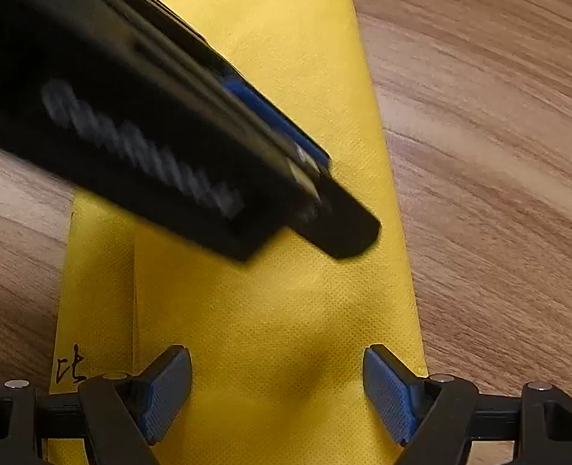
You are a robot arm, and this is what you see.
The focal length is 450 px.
depth at the spot at (336, 147): 19.7 cm
depth at the spot at (488, 32): 26.0 cm
depth at the spot at (491, 31): 26.1 cm
